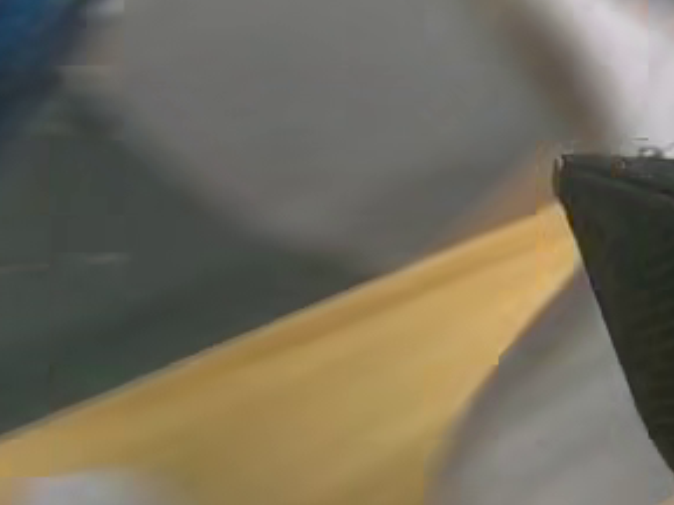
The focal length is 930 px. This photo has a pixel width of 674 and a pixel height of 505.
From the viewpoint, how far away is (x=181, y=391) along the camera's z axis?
32.1 centimetres

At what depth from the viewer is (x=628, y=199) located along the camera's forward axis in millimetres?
97

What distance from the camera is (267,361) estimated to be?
34.7cm

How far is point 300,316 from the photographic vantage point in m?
0.371
